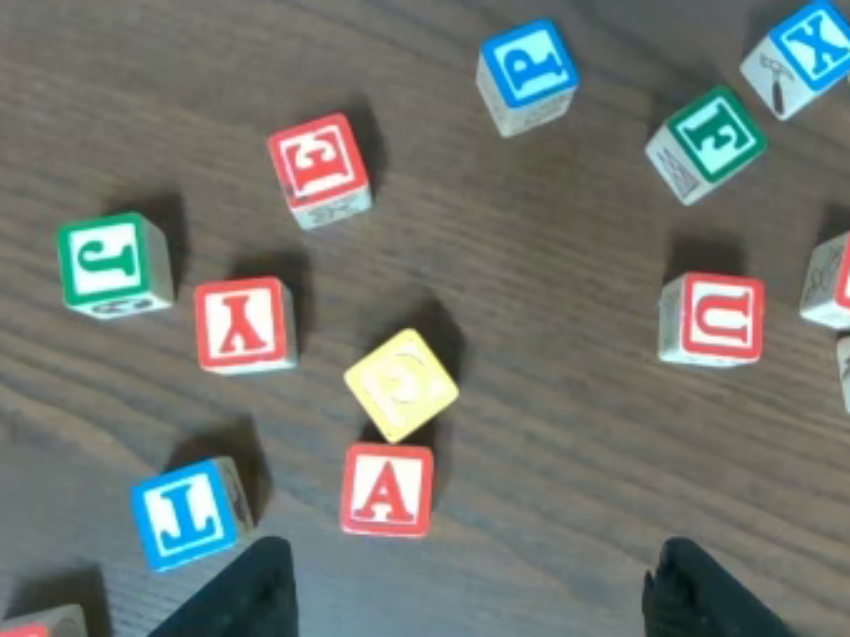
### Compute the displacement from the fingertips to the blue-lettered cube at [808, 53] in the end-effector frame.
13.2 centimeters right; 1.8 centimeters up; 25.3 centimeters forward

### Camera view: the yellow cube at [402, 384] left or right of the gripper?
left

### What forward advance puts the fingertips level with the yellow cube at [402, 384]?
17.3 centimeters

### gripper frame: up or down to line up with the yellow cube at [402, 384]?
down

